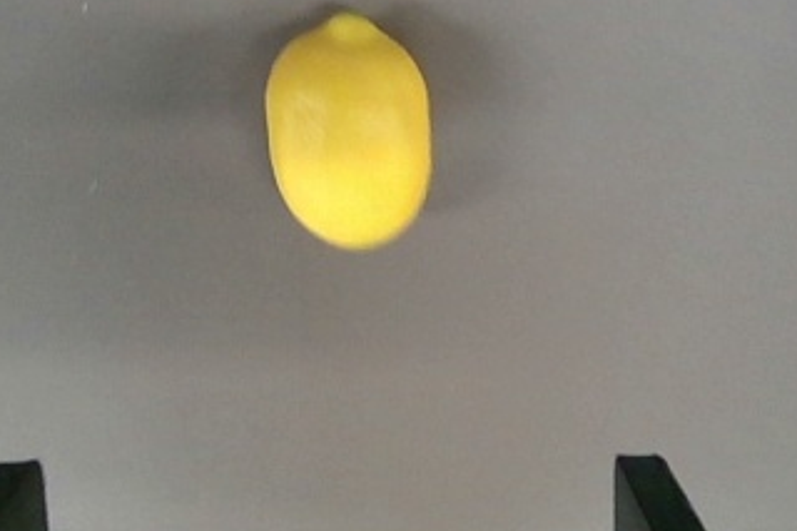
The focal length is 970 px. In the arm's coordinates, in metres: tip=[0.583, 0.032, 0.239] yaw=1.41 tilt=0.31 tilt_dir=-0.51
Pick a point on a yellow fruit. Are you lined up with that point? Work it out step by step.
Yellow fruit: at (347, 93)
Where the gripper would land: (419, 60)
Error right in the image ≈ -0.024 m
Error up in the image ≈ -0.005 m
Image right, in the arm's axes = (cos(yaw), sin(yaw)) = (cos(1.41), sin(1.41)) = (0.160, 0.987)
Image up, in the arm's axes = (-sin(yaw), cos(yaw)) = (-0.987, 0.160)
Move = error right · image right + error up · image up = -0.024 · (0.160, 0.987) + (-0.005) · (-0.987, 0.160) = (0.001, -0.024) m
New position = tip + move = (0.583, 0.032) + (0.001, -0.024) = (0.584, 0.008) m
Length of the move = √(0.001² + (-0.024)²) = 0.024 m
Lined up (within 0.02 m)? 0.024 ≥ 0.02, so no
